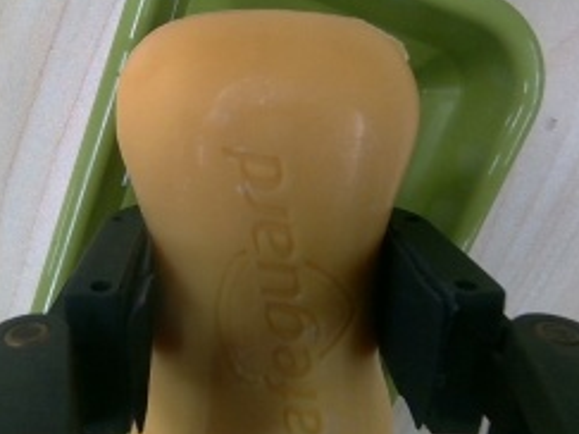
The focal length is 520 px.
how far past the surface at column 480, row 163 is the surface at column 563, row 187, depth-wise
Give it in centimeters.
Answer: 3.9
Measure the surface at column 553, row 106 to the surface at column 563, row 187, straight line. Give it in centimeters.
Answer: 2.4
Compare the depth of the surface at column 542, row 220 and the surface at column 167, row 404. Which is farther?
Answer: surface at column 542, row 220
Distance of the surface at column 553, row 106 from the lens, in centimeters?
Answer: 15.7
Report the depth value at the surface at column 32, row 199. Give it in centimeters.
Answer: 14.5
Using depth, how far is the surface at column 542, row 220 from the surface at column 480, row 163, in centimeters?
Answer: 5.3
